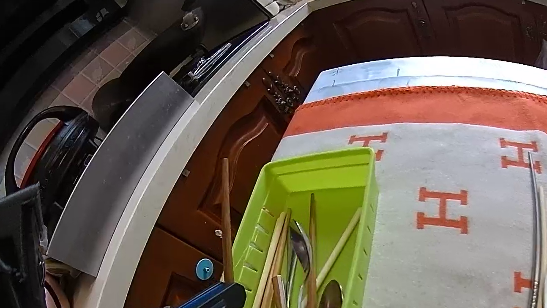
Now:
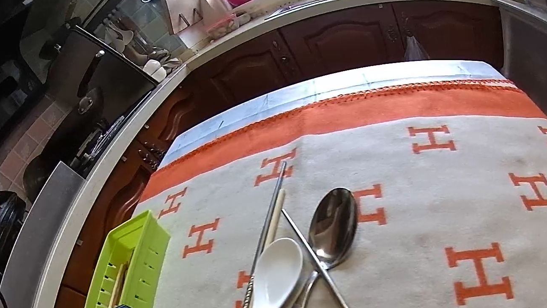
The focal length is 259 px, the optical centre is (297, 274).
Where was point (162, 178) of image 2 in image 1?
[326, 113]
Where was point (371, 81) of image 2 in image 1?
out of view
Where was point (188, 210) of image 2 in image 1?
[403, 164]
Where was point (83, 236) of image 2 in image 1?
[191, 166]
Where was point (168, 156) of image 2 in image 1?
[318, 90]
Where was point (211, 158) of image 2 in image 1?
[413, 107]
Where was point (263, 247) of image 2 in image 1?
[542, 252]
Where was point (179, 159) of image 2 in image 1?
[352, 96]
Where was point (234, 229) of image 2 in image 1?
[495, 213]
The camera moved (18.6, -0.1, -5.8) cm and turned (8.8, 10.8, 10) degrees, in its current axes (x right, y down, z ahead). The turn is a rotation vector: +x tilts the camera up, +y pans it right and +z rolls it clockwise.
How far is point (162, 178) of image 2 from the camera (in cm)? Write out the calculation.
In image 1: (326, 113)
Lens distortion: too large to triangulate
Depth ≈ 39.7 cm
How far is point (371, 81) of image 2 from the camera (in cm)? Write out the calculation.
In image 1: out of view, so can't triangulate
Depth ≈ 29.7 cm
